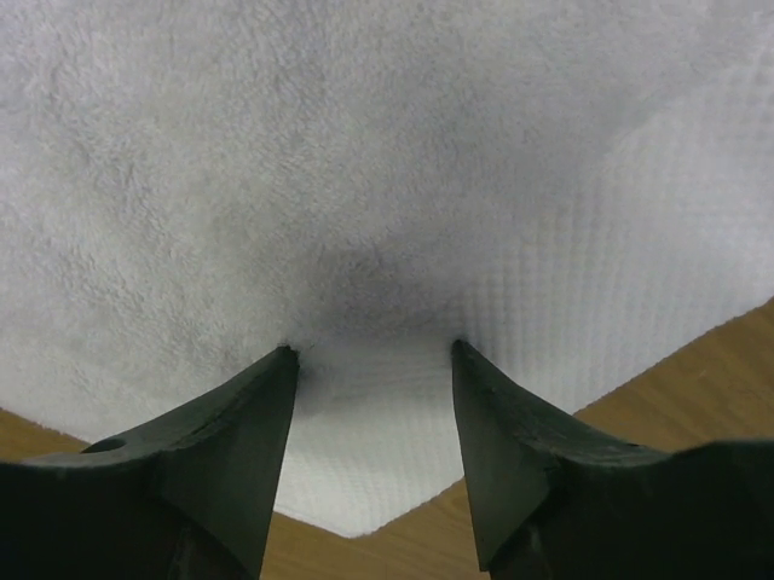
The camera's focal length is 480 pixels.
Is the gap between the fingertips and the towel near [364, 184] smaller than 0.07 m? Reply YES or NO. YES
